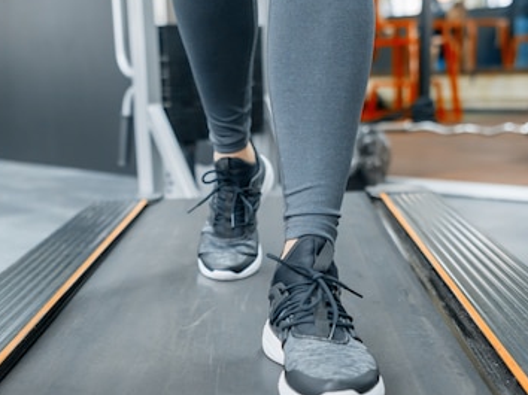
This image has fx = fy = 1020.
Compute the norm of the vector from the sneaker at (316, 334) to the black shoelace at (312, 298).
around 41 millimeters
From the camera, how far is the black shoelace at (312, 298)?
around 1022 millimeters
